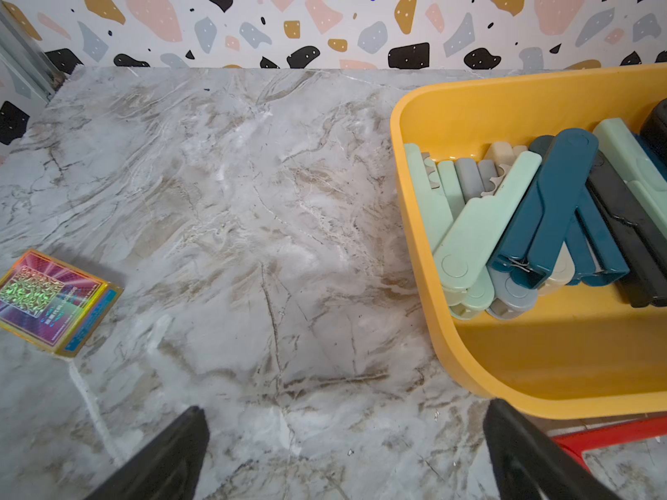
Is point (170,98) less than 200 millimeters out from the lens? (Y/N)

N

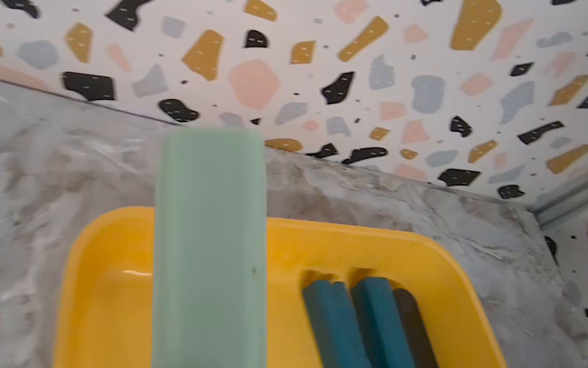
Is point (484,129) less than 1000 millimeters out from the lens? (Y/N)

Y

